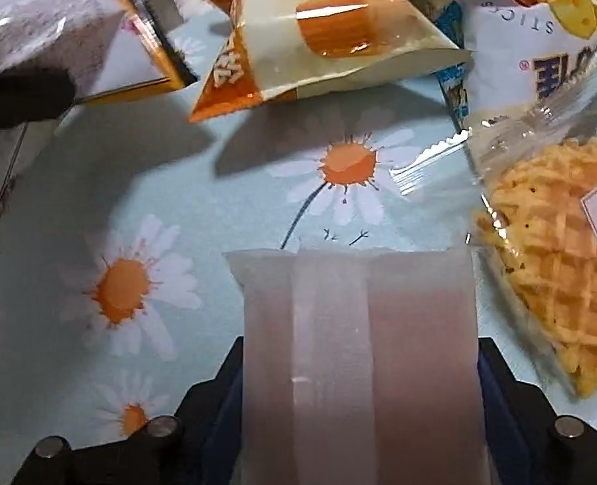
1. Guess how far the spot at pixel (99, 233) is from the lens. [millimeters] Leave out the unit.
160
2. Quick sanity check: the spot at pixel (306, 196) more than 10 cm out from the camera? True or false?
True
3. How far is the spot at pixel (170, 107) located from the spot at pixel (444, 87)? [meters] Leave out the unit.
0.125
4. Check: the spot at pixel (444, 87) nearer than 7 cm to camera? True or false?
False
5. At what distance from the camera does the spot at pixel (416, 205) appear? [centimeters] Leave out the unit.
14.2
